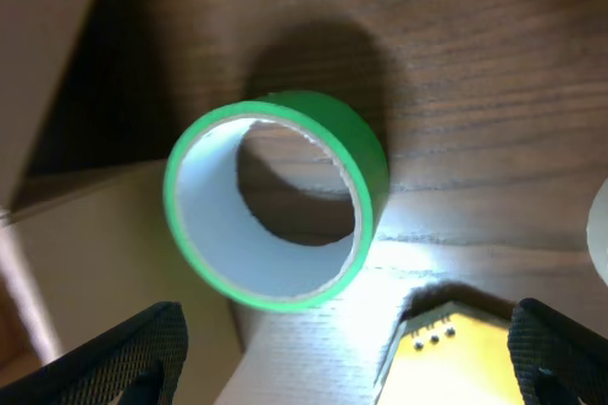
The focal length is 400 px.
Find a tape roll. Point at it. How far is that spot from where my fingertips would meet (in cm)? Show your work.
Where the fingertips would meet: at (344, 330), depth ≈ 9.5 cm
Tape roll: at (282, 276), depth ≈ 18.5 cm
Ahead = object depth - fingertip depth = 18.5 - 9.5 = 9.0 cm
Right of the fingertips ≈ -2.9 cm
Down from the fingertips ≈ 0.8 cm
Distance = √(ahead² + right² + down²) = √(9.0² + (-2.9)² + 0.8²) = 9.5 cm
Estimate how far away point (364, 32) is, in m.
0.18
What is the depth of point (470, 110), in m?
0.18
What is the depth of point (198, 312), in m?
0.21
